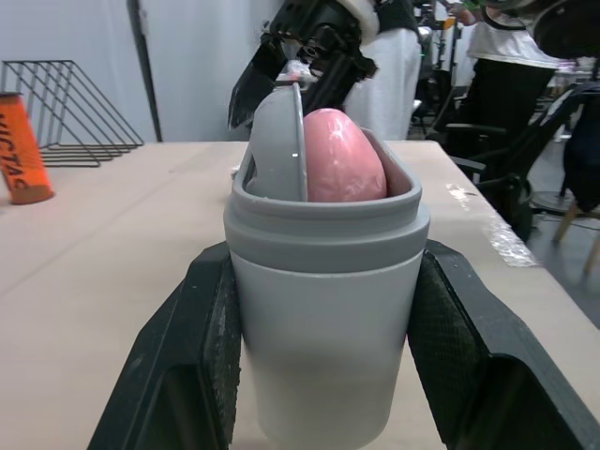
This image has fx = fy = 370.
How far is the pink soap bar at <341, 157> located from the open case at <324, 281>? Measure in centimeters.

approx. 2.7 cm

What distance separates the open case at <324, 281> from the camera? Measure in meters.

approx. 0.065 m

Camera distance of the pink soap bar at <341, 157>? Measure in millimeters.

approx. 76 mm

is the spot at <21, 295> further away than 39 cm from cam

no

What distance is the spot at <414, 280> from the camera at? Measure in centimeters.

approx. 7.5 cm

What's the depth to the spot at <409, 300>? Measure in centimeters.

approx. 7.6 cm

